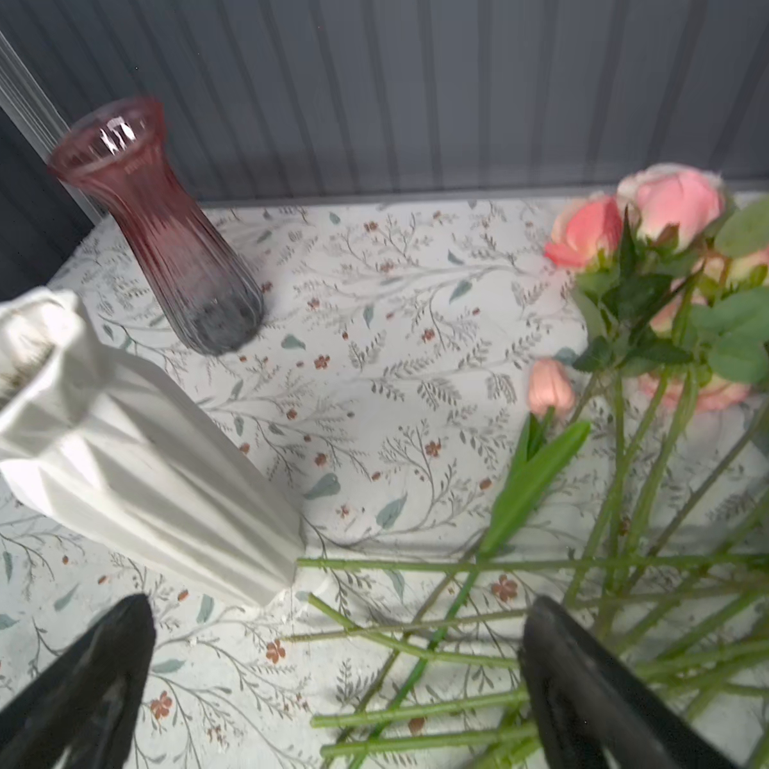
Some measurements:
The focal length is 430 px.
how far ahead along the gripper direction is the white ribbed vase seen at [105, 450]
81 mm
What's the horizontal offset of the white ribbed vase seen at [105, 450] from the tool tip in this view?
left 91 mm
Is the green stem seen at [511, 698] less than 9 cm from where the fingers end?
nope
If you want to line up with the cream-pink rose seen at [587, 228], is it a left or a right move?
right
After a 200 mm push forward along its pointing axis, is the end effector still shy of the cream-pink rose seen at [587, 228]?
yep
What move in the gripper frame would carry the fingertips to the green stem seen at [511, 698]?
right 102 mm, down 179 mm, forward 80 mm
